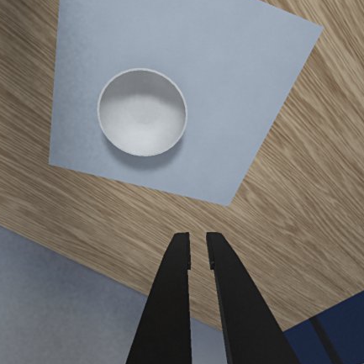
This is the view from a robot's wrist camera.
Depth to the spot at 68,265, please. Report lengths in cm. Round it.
66 cm

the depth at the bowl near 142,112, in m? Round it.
0.38 m

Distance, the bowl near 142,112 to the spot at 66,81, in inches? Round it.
5 in

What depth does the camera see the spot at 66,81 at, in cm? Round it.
35 cm

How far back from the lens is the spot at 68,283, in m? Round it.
0.63 m

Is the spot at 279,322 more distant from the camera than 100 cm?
no

